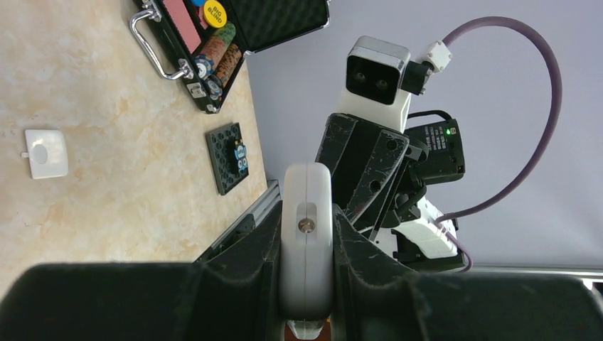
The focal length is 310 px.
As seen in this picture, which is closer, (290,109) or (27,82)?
(27,82)

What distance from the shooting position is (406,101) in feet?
0.772

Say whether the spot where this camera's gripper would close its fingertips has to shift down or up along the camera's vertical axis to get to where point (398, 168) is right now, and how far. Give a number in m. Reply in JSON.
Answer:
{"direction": "up", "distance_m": 0.021}

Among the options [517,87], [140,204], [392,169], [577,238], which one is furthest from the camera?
[577,238]

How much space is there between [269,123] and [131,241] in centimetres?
54.8

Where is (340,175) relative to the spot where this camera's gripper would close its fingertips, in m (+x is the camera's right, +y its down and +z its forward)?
(0.026, -0.016, 0.080)

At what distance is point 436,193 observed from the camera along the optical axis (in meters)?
0.843

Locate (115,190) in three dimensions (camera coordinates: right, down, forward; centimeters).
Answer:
(-24.4, 2.6, 39.0)

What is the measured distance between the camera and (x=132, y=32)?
0.427 meters

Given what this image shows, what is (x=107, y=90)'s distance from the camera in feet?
1.270

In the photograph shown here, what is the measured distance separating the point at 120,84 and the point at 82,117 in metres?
0.078

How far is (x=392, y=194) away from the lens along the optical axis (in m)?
0.261

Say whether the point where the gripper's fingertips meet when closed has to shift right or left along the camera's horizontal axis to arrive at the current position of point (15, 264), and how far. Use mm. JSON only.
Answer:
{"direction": "left", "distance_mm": 270}

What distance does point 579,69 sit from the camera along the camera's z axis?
0.692 meters

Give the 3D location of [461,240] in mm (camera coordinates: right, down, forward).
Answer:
(443, 200, 871)

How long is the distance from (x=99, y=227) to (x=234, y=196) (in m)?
0.336

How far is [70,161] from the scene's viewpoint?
337 mm

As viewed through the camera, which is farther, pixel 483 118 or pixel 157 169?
pixel 483 118

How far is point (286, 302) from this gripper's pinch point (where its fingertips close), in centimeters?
6.1

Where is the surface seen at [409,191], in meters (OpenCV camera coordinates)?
(0.116, 0.024, 0.346)

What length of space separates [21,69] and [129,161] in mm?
151

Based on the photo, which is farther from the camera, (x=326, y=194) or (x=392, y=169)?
(x=392, y=169)

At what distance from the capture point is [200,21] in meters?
0.563

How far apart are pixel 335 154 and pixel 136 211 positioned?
32.4 centimetres

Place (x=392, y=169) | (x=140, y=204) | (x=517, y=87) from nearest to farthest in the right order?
(x=392, y=169) → (x=140, y=204) → (x=517, y=87)

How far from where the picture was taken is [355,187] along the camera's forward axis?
224 mm

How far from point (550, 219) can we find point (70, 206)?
1026mm
